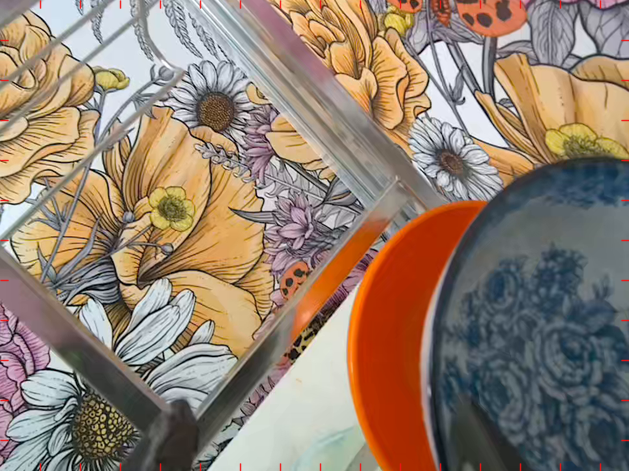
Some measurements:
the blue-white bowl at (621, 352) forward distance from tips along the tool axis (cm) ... 4.6
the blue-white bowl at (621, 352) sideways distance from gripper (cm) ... right by 10.6
